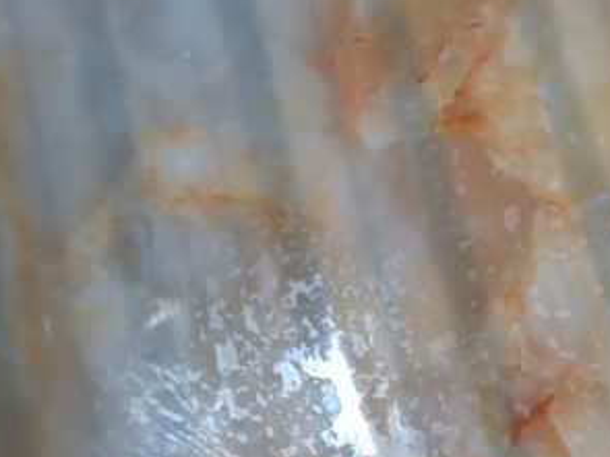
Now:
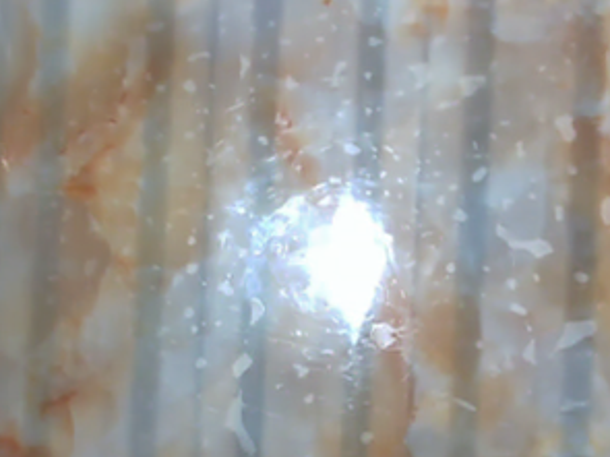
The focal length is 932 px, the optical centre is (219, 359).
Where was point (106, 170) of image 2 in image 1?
[490, 88]
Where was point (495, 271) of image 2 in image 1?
out of view
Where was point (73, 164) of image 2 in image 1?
[443, 91]
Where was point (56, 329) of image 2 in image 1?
[494, 314]
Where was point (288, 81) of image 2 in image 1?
out of view
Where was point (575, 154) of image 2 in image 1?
out of view
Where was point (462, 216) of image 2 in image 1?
out of view
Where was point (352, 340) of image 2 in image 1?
out of view
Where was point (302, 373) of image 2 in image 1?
out of view
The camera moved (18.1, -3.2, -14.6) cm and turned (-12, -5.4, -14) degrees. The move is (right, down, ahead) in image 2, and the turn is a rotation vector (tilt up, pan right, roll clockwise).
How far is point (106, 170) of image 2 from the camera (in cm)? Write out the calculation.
Match in image 1: (490, 88)
Lens distortion: small
Without the rotation = (490, 88) rotated by (12, 5.4, 14) degrees = (706, -57)
Shift in x = 706 - 106 = 600 px
Pixels from centre = 706 - 219 = 487 px
Depth = (focal length · move right - pixels from centre · move ahead) / shift = (932 · 18.1 - 487 · (-14.6)) / 600 = (16869.2 - (-7110.2)) / 600 = 23979.4 / 600 = 40.0 cm
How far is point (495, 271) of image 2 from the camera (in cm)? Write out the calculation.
Match in image 1: out of view, so can't triangulate
Depth by eye ≈ 39.5 cm
